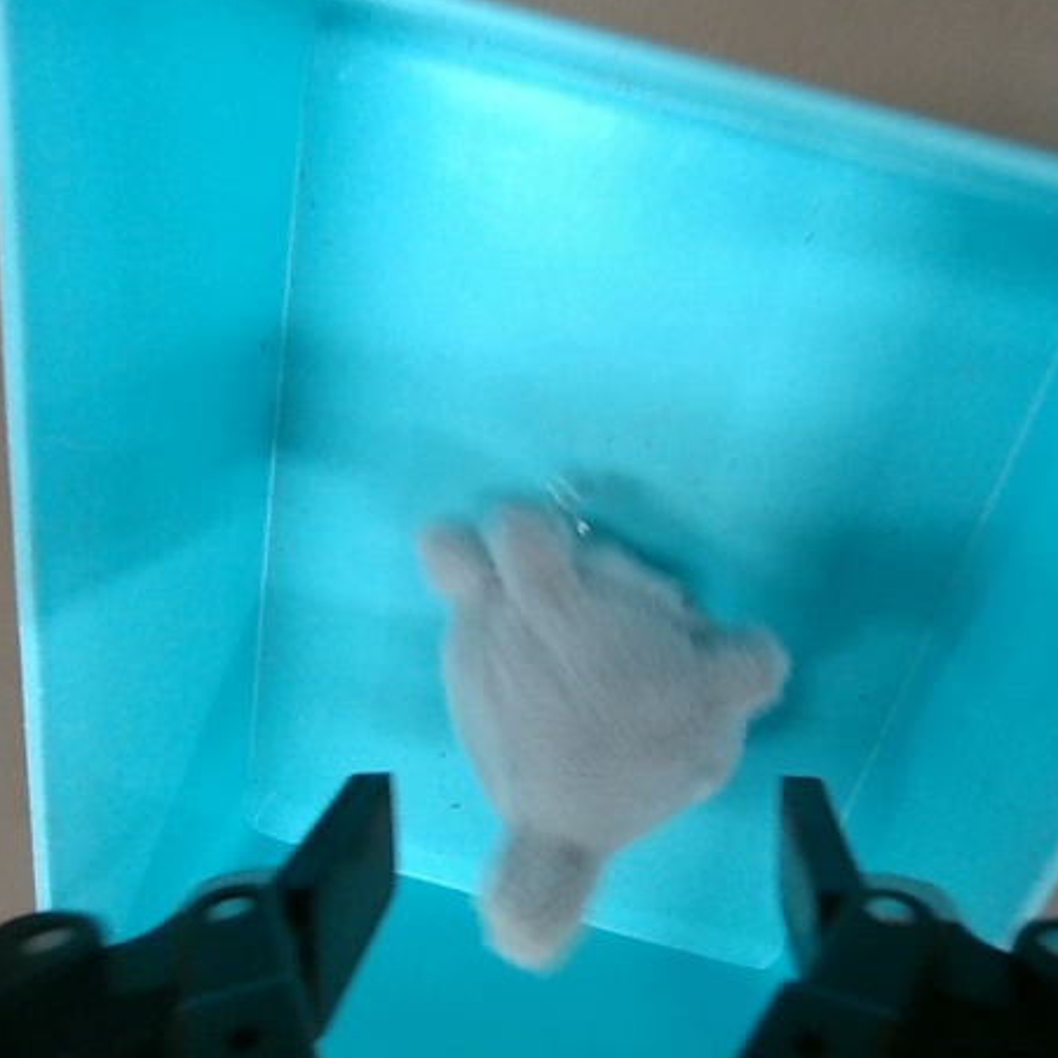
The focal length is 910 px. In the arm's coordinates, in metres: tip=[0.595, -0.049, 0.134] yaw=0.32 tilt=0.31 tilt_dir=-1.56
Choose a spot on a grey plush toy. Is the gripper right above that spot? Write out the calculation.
Grey plush toy: at (599, 695)
Spot straight below the gripper: (633, 609)
Gap right in the image ≈ -0.008 m
Gap up in the image ≈ -0.017 m
Image right, in the arm's axes = (cos(yaw), sin(yaw)) = (cos(0.32), sin(0.32)) = (0.949, 0.315)
Image up, in the arm's axes = (-sin(yaw), cos(yaw)) = (-0.315, 0.949)
Move = gap right × image right + gap up × image up = -0.008 × (0.949, 0.315) + (-0.017) × (-0.315, 0.949) = (-0.002, -0.019) m
New position = tip + move = (0.595, -0.049) + (-0.002, -0.019) = (0.593, -0.068) m
Distance to move = √((-0.002)² + (-0.019)²) = 0.019 m
Lined up (within 0.02 m)? 0.019 < 0.02, so yes
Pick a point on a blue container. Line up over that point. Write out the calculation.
Blue container: at (376, 254)
Spot straight below the gripper: (633, 609)
Gap right in the image ≈ -0.076 m
Gap up in the image ≈ 0.089 m
Image right, in the arm's axes = (cos(yaw), sin(yaw)) = (cos(0.32), sin(0.32)) = (0.949, 0.315)
Image up, in the arm's axes = (-sin(yaw), cos(yaw)) = (-0.315, 0.949)
Move = gap right × image right + gap up × image up = -0.076 × (0.949, 0.315) + 0.089 × (-0.315, 0.949) = (-0.100, 0.061) m
New position = tip + move = (0.595, -0.049) + (-0.100, 0.061) = (0.495, 0.012) m
Distance to move = √((-0.100)² + 0.061²) = 0.117 m
Lined up already (within 0.02 m)? 0.117 ≥ 0.02, so no
